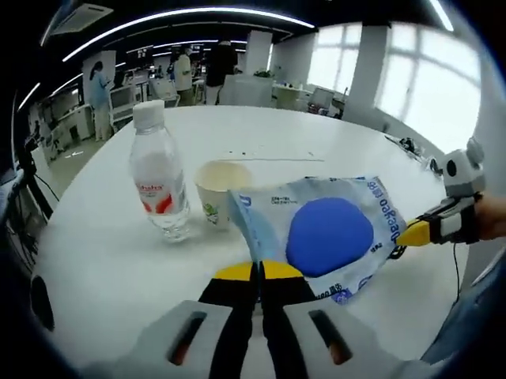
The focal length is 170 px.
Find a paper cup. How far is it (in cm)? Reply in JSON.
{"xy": [218, 177], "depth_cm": 20.4}
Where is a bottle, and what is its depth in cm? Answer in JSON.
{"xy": [155, 162], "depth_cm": 13.2}
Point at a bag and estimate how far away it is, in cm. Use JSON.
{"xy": [334, 228], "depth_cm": 14.4}
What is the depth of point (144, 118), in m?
0.111
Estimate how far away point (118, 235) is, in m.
0.187
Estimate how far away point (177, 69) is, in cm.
187.2
